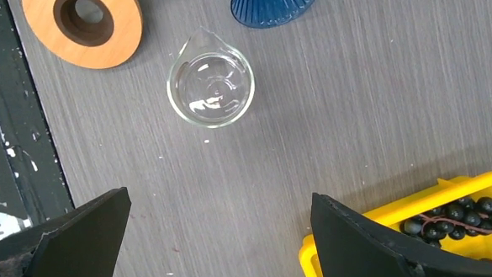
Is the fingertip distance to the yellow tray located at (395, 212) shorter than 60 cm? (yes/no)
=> yes
